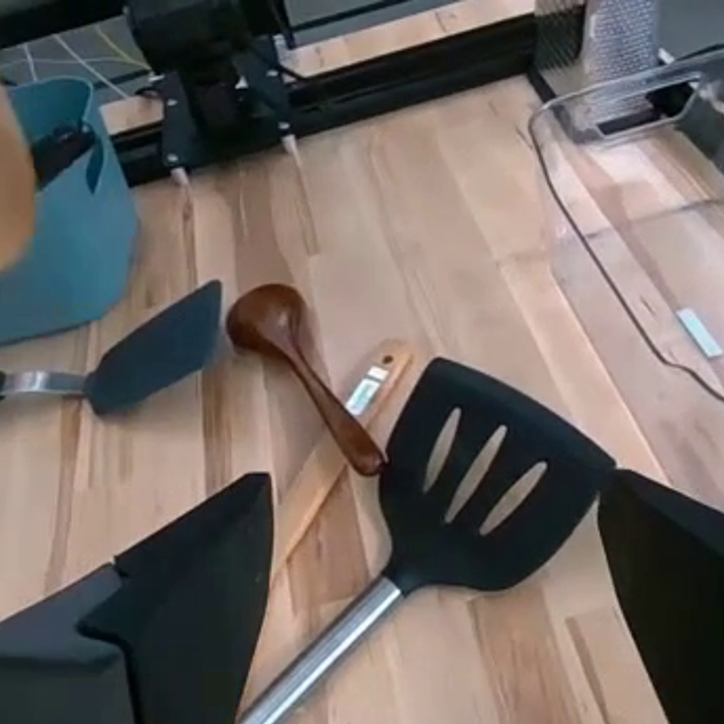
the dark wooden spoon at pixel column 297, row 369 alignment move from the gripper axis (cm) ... 6.7 to the left, then 9.6 down
